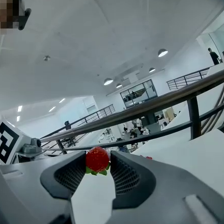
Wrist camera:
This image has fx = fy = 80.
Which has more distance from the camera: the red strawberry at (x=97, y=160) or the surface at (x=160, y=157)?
surface at (x=160, y=157)
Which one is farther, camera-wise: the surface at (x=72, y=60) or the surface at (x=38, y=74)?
surface at (x=72, y=60)
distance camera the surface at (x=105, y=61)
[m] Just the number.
3.74
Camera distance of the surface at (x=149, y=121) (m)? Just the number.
7.74
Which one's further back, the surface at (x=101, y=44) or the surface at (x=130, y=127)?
surface at (x=130, y=127)
